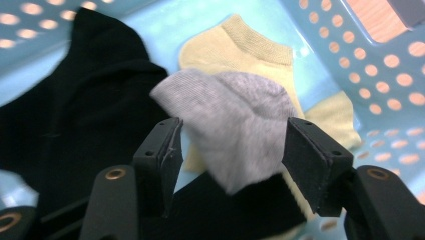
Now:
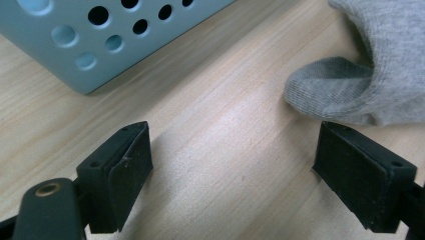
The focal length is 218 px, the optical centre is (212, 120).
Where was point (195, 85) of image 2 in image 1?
out of view
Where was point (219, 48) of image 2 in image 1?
out of view
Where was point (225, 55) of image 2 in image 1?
out of view
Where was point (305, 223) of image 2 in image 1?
out of view
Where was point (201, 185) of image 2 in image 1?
out of view
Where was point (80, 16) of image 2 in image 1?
out of view
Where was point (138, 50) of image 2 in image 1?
out of view
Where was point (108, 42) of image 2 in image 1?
out of view
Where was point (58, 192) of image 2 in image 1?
on the gripper
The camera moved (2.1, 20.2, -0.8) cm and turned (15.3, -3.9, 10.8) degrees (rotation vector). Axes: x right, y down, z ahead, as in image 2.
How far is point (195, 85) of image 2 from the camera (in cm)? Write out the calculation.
Match in image 1: out of view, so can't triangulate
Depth by eye ≈ 12.1 cm
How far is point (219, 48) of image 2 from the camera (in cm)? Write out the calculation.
Match in image 1: out of view, so can't triangulate
Depth by eye ≈ 13.2 cm
